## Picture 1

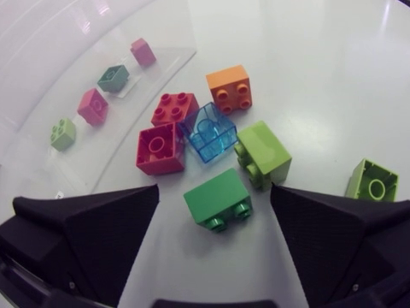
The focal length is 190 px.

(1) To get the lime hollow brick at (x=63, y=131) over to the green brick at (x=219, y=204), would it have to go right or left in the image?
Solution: right
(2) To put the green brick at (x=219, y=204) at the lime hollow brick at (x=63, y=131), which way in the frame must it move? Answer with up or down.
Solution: up
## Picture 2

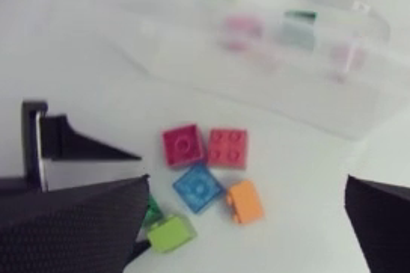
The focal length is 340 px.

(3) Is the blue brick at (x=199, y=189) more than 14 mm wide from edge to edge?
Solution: yes
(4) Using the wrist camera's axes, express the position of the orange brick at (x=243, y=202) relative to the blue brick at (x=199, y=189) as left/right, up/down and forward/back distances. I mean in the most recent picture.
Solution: 36 mm right, 5 mm down and 19 mm back
